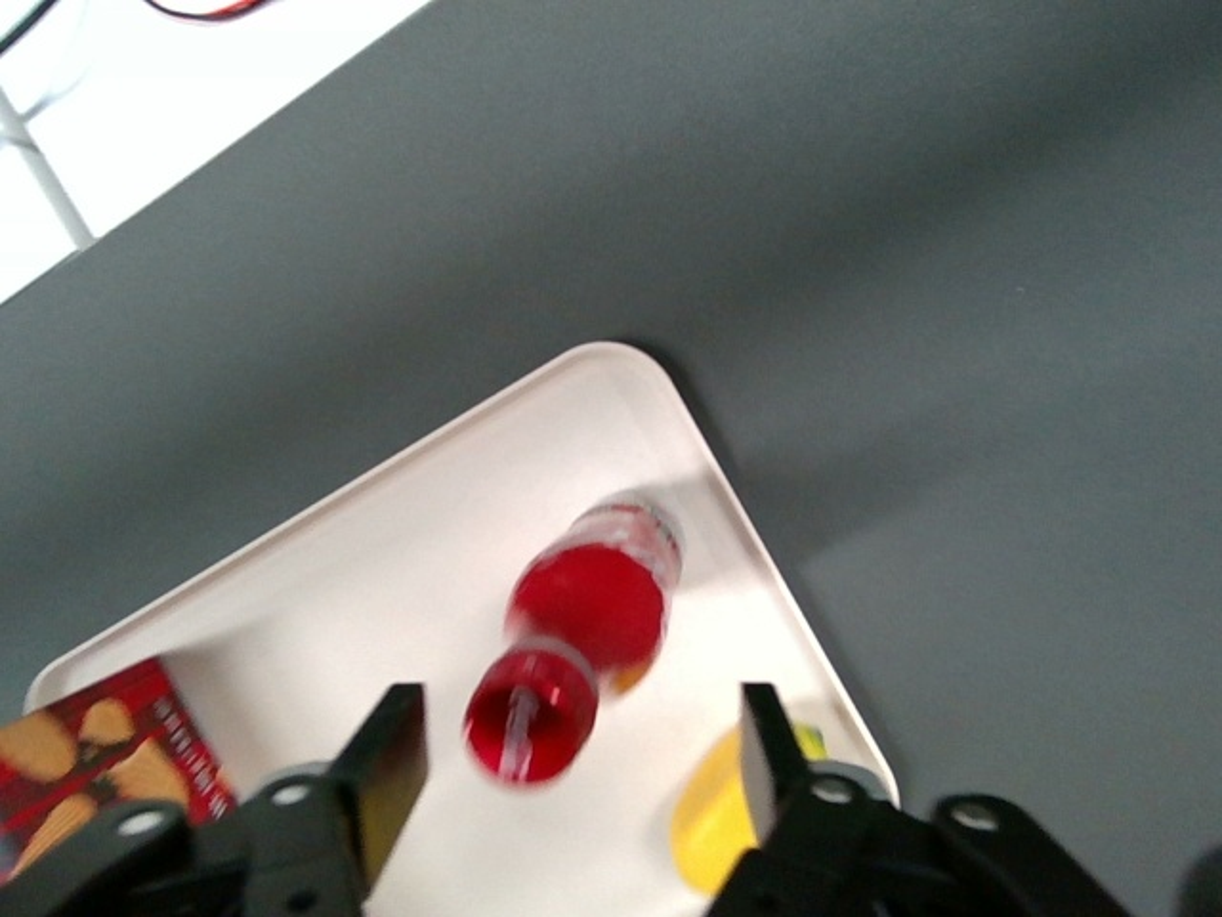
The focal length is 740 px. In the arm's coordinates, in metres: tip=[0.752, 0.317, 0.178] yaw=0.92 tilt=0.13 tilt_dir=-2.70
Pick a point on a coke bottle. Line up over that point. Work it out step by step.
Coke bottle: at (583, 612)
Going straight down, the gripper lands at: (587, 679)
Error right in the image: about -0.006 m
Error up in the image: about 0.008 m
Image right, in the arm's axes = (cos(yaw), sin(yaw)) = (cos(0.92), sin(0.92)) = (0.606, 0.796)
Image up, in the arm's axes = (-sin(yaw), cos(yaw)) = (-0.796, 0.606)
Move = error right * image right + error up * image up = -0.006 * (0.606, 0.796) + 0.008 * (-0.796, 0.606) = (-0.010, 0.000) m
Goal = tip + move = (0.752, 0.317) + (-0.010, 0.000) = (0.742, 0.317) m
Length of the move = sqrt((-0.010)^2 + 0.000^2) = 0.010 m
Already lined up (within 0.02 m)? 0.010 < 0.02, so yes
